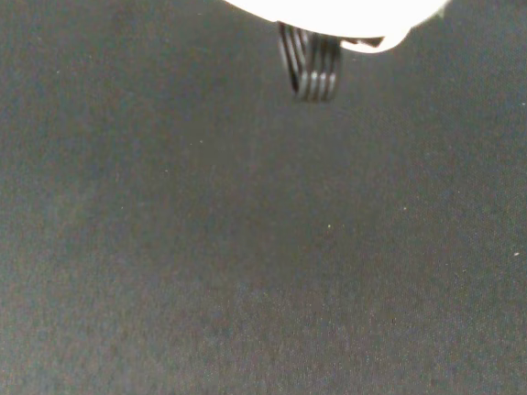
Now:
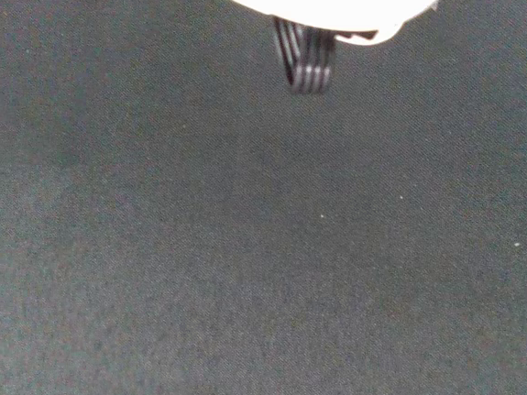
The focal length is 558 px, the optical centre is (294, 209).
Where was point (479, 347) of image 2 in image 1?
[482, 355]
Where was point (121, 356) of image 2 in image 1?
[135, 361]
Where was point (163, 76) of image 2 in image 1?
[182, 96]
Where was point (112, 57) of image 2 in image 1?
[136, 78]
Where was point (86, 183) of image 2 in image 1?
[108, 195]
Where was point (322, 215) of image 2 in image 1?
[329, 226]
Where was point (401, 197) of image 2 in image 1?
[405, 208]
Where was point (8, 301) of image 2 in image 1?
[30, 306]
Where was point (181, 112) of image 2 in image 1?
[199, 129]
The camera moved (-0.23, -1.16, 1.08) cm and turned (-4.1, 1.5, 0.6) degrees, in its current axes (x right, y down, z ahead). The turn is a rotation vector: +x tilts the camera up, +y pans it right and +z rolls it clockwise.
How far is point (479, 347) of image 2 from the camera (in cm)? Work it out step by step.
Match in image 1: (482, 355)
Lens distortion: small
Corrected for the turn = (482, 355) rotated by (4.1, -1.5, -0.6) degrees = (464, 310)
Disparity in y = 310 - 347 = -37 px
Pixels from centre = 310 - 209 = 101 px
Depth = (focal length * move down - pixels from centre * move ahead) / disparity = (558 * (-1.16) - 101 * 1.08) / (-37) = (-647.28 - 109.08) / (-37) = -756.36 / (-37) = 20.4 cm
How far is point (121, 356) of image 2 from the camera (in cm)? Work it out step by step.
Match in image 1: (135, 361)
Lens distortion: small
Corrected for the turn = (135, 361) rotated by (4.1, -1.5, -0.6) degrees = (123, 322)
Disparity in y = 322 - 356 = -34 px
Pixels from centre = 322 - 209 = 113 px
Depth = (focal length * move down - pixels from centre * move ahead) / disparity = (558 * (-1.16) - 113 * 1.08) / (-34) = (-647.28 - 122.04) / (-34) = -769.32 / (-34) = 22.6 cm
